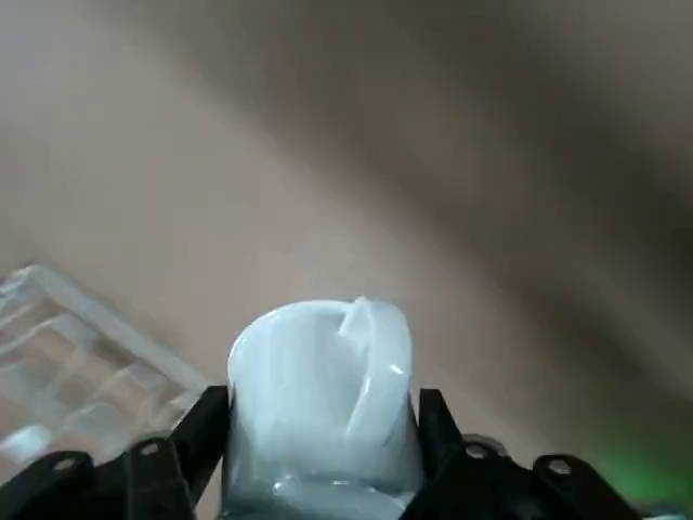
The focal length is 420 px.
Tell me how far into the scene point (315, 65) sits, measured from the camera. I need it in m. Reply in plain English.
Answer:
Point (315, 65) is at a depth of 0.398 m.
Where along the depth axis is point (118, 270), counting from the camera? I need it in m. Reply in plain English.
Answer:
The camera is separated from point (118, 270) by 0.447 m.
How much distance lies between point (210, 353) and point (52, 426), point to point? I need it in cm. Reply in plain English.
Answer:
As the crow flies, point (210, 353) to point (52, 426) is 21.5 cm.
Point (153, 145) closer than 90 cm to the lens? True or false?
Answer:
True.
